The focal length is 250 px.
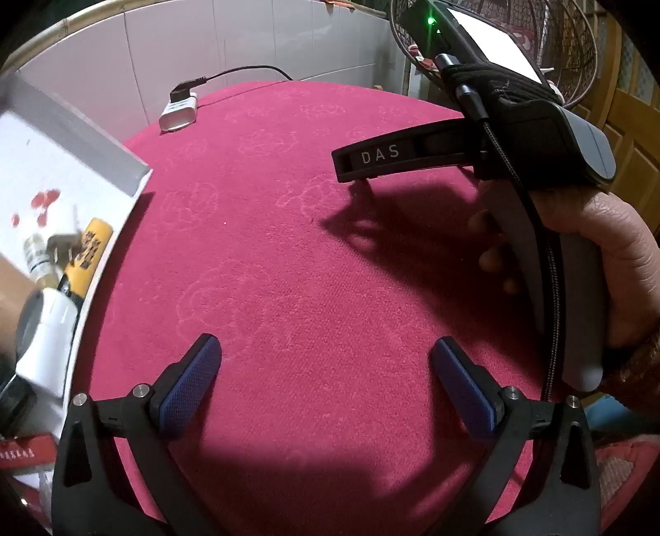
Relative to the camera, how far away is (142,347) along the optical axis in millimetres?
106

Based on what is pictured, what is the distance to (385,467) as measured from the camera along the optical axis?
7.9cm

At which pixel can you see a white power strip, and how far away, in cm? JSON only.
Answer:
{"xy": [179, 114], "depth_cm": 26.4}

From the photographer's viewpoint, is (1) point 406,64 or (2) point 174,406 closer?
(2) point 174,406

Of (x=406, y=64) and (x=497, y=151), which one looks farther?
(x=406, y=64)

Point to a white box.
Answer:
(62, 135)

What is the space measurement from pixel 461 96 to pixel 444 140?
23 mm

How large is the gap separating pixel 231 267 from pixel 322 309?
57mm

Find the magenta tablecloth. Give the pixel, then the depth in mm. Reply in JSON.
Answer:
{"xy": [289, 248], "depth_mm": 145}

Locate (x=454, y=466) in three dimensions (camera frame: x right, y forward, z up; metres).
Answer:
(0.057, 0.076, -0.087)

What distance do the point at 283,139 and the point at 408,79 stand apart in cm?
166.0

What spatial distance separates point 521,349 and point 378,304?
3.52 inches

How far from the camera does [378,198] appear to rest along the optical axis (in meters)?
0.17

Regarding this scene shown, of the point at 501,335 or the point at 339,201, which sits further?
the point at 339,201

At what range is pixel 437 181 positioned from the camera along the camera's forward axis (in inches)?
7.50

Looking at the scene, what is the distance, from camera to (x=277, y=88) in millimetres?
360

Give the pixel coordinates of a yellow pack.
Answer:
(90, 250)

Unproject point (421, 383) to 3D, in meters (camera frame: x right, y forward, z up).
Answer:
(0.043, 0.101, -0.051)

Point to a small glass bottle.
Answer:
[38,255]

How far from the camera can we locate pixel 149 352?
4.12 inches

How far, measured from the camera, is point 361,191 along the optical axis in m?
0.18

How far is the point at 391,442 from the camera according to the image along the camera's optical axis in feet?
0.28
